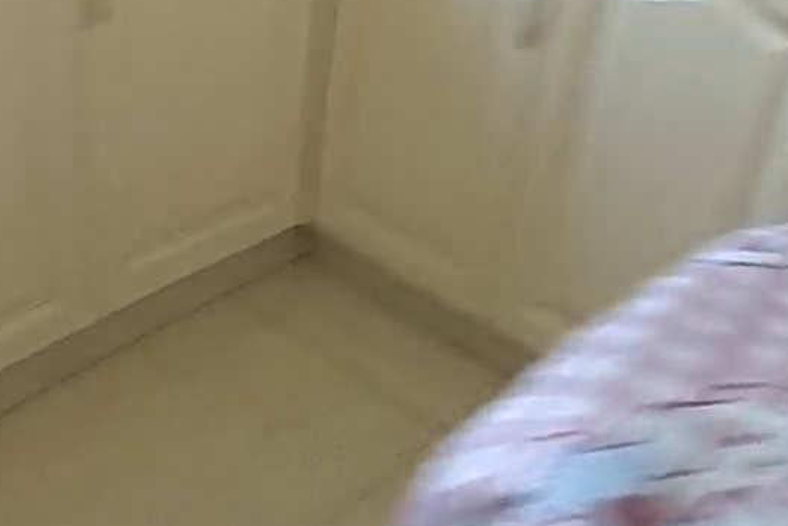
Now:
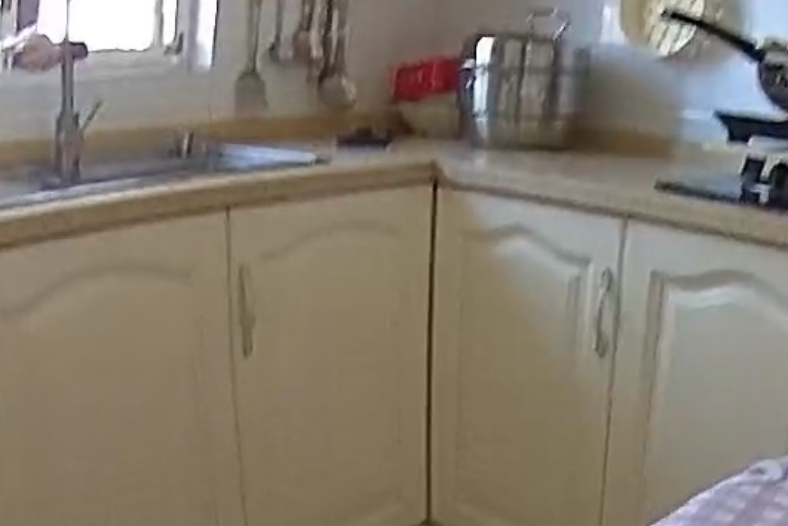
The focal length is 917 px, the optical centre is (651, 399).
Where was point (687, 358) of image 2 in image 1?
[633, 61]
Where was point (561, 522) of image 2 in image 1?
[460, 238]
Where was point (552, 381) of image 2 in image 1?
[464, 72]
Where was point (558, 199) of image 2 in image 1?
out of view
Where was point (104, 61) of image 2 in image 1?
out of view
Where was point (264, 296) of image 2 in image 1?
out of view
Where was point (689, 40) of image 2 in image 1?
out of view
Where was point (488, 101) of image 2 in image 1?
out of view
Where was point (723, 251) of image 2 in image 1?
out of view
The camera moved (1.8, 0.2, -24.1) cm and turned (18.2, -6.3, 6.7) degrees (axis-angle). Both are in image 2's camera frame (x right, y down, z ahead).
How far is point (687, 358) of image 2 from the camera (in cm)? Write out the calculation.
Same point in image 1: (633, 61)
Lens distortion: too large to triangulate
Depth ≈ 137.3 cm
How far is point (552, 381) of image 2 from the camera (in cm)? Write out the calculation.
Same point in image 1: (464, 72)
Lens distortion: too large to triangulate
Depth ≈ 152.7 cm
